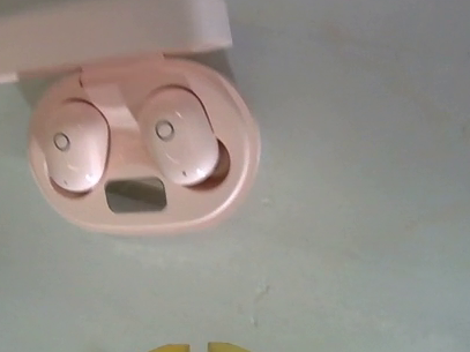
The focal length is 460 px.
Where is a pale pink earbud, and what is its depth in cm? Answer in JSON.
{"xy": [178, 134], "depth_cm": 10.0}
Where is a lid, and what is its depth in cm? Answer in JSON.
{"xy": [68, 36], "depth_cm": 7.8}
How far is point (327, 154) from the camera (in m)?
0.111
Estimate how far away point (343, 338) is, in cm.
12.4
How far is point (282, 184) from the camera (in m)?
0.117
